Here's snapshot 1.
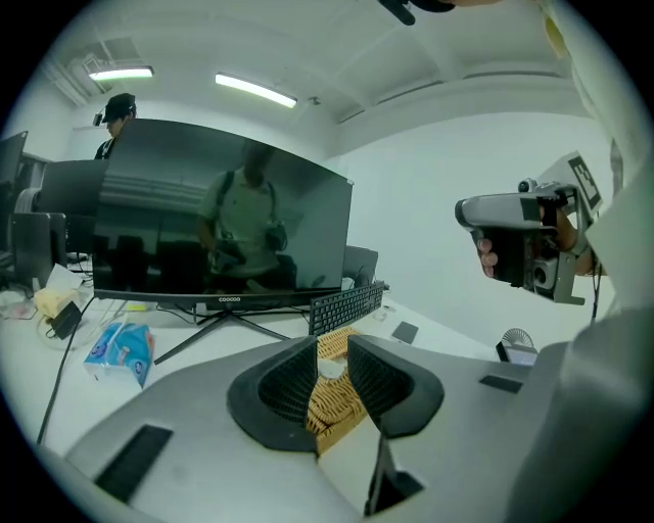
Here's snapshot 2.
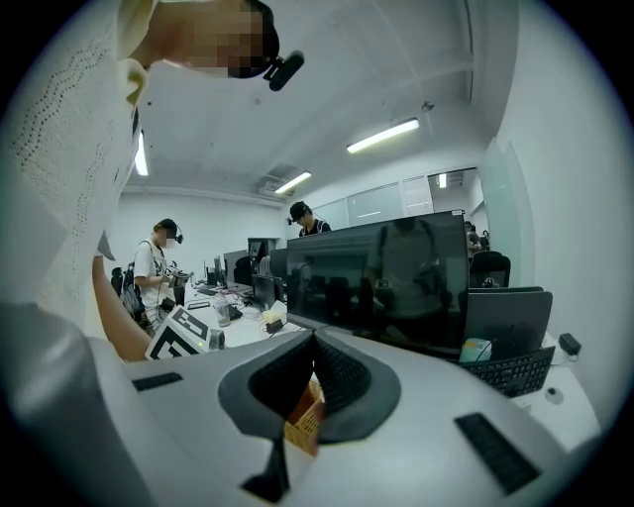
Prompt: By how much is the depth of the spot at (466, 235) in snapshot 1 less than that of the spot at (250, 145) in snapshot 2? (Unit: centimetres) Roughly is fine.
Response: 155 cm

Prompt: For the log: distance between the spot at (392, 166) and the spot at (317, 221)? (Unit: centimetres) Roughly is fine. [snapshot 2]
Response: 214 cm

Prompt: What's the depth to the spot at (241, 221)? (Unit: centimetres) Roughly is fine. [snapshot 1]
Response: 28 cm

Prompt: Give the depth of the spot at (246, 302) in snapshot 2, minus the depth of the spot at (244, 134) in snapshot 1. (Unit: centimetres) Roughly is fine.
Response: -76 cm

